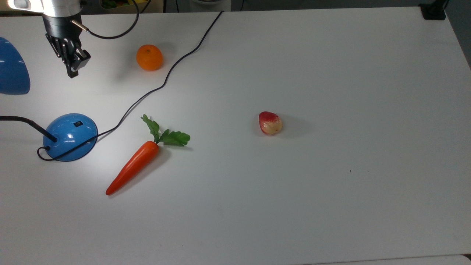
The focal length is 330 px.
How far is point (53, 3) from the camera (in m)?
0.633
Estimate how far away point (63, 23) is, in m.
0.674
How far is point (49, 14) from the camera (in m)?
0.650
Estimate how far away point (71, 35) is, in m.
0.703
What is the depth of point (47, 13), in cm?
64.8
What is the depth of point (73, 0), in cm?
65.1
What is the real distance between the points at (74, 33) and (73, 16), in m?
0.035
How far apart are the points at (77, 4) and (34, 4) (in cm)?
7.5
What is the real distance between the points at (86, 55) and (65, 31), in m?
0.068
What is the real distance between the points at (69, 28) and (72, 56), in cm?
8.8
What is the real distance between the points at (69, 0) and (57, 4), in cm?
2.4
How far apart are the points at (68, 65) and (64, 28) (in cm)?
11.4
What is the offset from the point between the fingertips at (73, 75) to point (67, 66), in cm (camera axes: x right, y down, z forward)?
0.0, -1.7, -2.9
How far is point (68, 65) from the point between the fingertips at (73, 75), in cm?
4.6
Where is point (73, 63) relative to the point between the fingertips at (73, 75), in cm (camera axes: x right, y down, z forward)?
2.8, -1.7, -5.8
